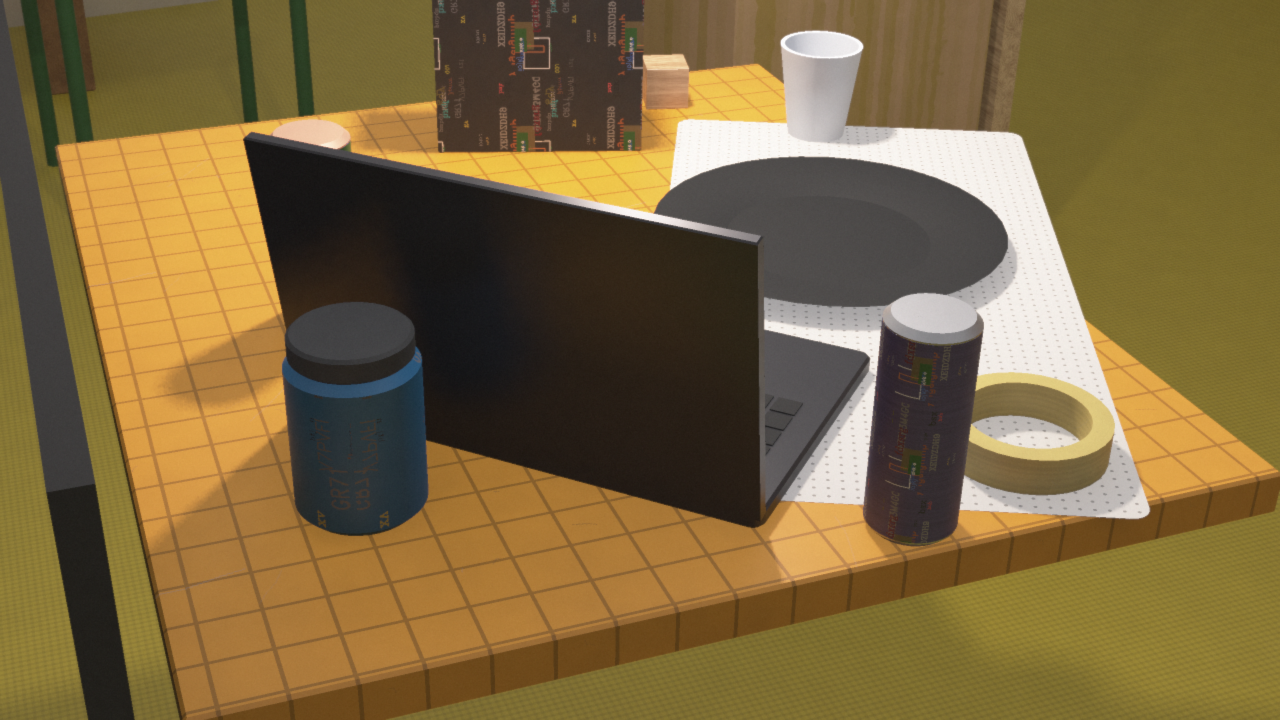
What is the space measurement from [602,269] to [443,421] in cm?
17.9

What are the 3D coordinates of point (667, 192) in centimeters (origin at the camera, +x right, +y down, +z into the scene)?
(2.1, -13.0, 131.7)

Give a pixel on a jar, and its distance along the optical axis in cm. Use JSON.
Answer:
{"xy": [355, 418], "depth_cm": 89.6}

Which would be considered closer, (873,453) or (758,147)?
(873,453)

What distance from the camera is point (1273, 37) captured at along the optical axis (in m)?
3.99

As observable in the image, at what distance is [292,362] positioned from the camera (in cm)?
89.8

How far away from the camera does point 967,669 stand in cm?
197.7

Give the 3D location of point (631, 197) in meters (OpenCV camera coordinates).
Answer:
(-0.007, -0.128, 1.343)

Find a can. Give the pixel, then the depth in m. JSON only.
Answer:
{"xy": [921, 418], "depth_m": 0.895}

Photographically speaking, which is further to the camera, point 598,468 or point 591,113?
point 591,113

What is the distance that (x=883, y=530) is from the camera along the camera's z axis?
0.94m

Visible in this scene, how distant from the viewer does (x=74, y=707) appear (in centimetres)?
189.2

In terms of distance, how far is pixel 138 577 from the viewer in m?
2.10

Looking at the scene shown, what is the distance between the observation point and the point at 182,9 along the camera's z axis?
4.02 metres

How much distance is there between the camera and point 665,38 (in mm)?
2608

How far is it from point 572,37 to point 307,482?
0.57m

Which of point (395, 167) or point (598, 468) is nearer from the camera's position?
point (395, 167)

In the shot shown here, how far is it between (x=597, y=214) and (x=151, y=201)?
0.58m

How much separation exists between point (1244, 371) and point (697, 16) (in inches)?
39.13
